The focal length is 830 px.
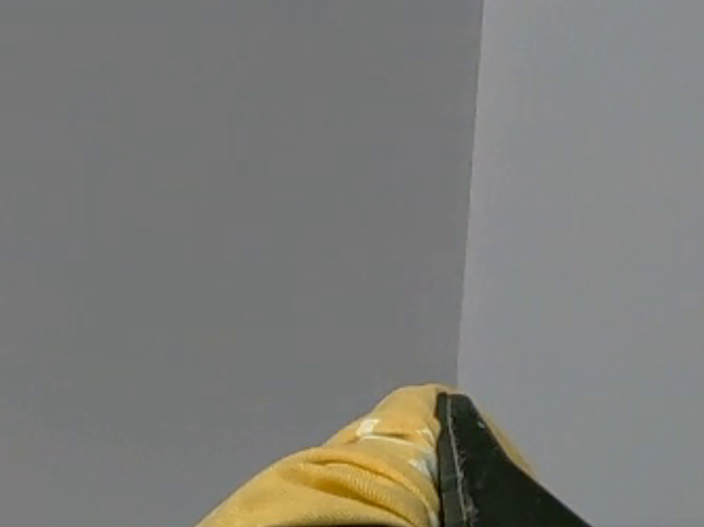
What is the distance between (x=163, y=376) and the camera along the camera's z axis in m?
0.679

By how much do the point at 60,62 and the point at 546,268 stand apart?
1.162 feet

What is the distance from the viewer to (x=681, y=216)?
40.7cm

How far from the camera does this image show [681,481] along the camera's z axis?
0.403 metres

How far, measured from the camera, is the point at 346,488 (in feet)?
0.315

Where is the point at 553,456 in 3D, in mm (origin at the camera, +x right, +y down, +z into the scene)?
(135, 129, 543)

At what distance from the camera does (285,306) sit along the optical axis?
2.212 feet

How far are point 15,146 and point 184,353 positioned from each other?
0.645 feet

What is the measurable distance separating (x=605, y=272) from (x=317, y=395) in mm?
314

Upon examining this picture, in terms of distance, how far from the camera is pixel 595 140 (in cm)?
49.0

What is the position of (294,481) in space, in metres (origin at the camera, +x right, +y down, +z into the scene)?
(-0.007, 0.026, 0.098)

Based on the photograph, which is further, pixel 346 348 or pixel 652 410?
pixel 346 348

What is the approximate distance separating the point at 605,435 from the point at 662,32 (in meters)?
0.227

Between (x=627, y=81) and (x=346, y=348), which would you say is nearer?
(x=627, y=81)

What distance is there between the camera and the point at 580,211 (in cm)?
50.6

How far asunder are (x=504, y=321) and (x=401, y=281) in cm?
10.2

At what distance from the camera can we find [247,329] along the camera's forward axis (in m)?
0.675

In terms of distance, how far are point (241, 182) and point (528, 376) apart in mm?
253

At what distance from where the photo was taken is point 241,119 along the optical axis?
0.613m

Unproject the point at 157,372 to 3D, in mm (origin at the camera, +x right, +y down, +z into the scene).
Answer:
(-154, 87, 676)
